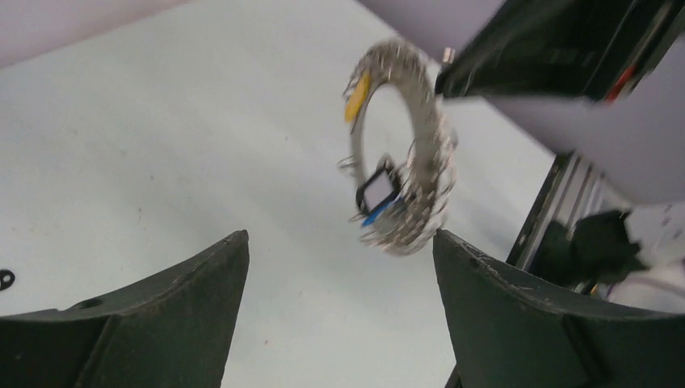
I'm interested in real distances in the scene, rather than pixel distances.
distance from pixel (221,271) to pixel (240,150) is roughly 0.412 m
In this image, the depth of pixel (57,261) is roughly 0.372 m.
The depth of pixel (240,150) is 0.502 m.
Looking through the camera, pixel (476,284) is about 0.100 m away.
The camera is separated from pixel (543,85) by 0.194 m.
